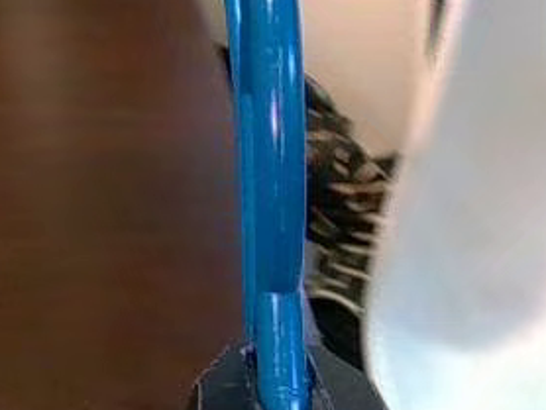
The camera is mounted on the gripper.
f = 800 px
far object the surface at column 136, row 405 vs the bar near column 270, row 197 ... The surface at column 136, row 405
farther from lens, the surface at column 10, row 409 or the surface at column 503, row 320 ... The surface at column 503, row 320
camera range to the surface at column 213, row 316 ... 323 millimeters
Euclidean distance the surface at column 10, row 409 to the bar near column 270, row 197 ... 221 millimeters
camera range to the surface at column 75, row 195 ... 383 millimeters
the surface at column 387, row 210 camera distance ... 695 millimeters
the surface at column 537, row 275 depth from viewpoint ... 801 millimeters
